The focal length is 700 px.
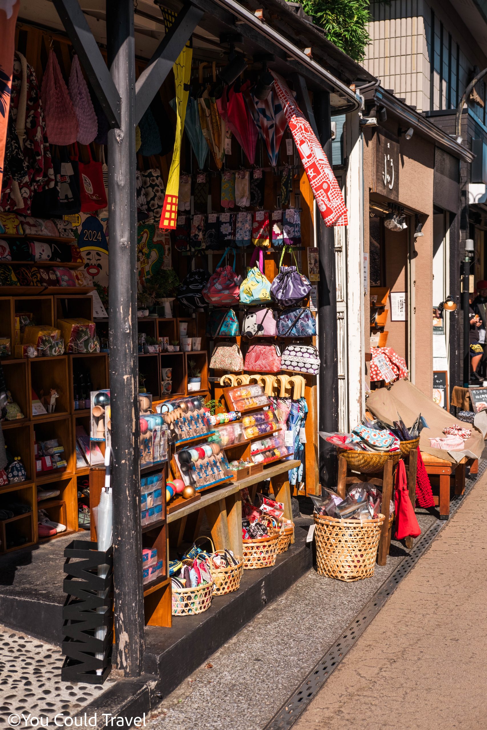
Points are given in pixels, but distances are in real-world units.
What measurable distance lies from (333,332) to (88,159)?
98.0 inches

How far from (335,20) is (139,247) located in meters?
11.3

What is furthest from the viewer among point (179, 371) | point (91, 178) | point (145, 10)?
point (179, 371)

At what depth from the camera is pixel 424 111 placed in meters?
13.3

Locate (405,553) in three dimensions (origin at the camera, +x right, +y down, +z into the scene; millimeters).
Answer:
(1362, 1579, 5891)

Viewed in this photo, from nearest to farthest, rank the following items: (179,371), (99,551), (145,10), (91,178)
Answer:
1. (99,551)
2. (145,10)
3. (91,178)
4. (179,371)

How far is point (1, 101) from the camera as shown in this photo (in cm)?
277

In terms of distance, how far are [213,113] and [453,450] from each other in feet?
13.3

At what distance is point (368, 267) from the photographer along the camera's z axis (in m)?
7.25

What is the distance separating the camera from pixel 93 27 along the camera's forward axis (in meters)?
4.91

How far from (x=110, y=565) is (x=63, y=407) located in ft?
6.13

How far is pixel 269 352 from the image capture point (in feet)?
20.8

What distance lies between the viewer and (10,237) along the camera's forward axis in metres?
4.85

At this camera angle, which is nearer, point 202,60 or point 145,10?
point 145,10

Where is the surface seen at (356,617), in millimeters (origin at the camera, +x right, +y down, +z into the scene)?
(737, 1653, 4590)

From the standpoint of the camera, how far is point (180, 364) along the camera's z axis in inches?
254

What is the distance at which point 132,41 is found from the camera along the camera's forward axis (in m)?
3.38

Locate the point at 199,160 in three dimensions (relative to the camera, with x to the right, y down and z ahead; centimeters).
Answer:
(-38, -178, 610)

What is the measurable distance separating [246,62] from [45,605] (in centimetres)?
384

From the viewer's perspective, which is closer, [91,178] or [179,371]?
[91,178]

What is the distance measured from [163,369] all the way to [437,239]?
6.98 m

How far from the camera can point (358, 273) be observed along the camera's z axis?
22.2 feet

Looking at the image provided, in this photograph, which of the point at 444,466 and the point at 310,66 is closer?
the point at 310,66
